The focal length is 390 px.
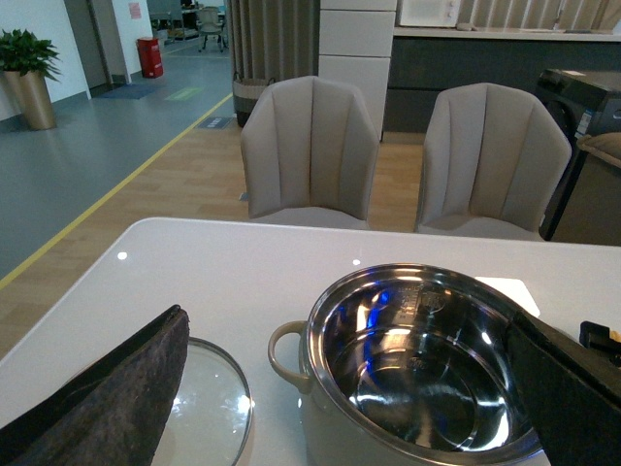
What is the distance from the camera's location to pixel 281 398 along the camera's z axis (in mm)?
468

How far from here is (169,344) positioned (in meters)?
0.087

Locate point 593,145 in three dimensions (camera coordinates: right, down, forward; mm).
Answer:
(1222, -405, 1654)

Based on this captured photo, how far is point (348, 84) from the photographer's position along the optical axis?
133.9 cm

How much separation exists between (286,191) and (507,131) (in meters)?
0.809

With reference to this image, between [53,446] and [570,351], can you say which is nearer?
[53,446]

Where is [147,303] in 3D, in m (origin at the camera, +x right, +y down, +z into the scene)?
(-0.264, 0.104, 0.627)

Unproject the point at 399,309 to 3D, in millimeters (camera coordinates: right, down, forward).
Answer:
(106, 83, 460)

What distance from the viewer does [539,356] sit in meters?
0.086

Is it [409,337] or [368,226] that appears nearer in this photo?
[409,337]

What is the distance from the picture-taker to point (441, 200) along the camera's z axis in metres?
1.394

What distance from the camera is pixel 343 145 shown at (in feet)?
4.566

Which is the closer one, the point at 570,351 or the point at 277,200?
the point at 570,351

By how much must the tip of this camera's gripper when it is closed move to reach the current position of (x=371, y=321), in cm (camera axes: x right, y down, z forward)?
(6.3, 7.5, 35.1)

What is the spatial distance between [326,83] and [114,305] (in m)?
1.039

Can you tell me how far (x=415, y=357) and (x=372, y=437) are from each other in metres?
0.193

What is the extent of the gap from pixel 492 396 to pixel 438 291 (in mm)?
122

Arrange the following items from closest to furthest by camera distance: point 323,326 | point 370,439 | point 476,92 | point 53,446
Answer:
point 53,446 < point 370,439 < point 323,326 < point 476,92

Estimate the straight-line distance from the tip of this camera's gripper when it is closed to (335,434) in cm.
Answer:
26.1

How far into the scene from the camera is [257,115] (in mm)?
1326

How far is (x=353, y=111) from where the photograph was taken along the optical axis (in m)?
1.324

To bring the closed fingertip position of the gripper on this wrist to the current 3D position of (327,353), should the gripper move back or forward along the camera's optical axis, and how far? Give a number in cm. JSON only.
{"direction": "forward", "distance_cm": 28.4}

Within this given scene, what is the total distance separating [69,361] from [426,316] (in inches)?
18.75

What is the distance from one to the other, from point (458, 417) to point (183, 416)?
30.7cm

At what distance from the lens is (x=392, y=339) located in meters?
0.465

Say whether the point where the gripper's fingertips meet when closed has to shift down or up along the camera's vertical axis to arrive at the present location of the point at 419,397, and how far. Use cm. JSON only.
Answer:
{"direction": "down", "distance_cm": 15.6}

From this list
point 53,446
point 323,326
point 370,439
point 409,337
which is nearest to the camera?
point 53,446
